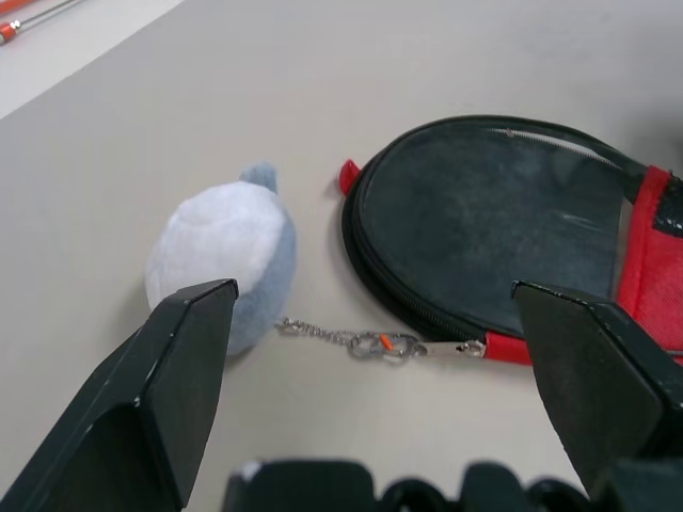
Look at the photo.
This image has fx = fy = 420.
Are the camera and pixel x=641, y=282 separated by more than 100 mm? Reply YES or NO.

YES

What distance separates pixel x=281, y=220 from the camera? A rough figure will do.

I'd say 190 mm.

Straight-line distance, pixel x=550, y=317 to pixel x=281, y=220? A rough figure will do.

They're about 127 mm apart.

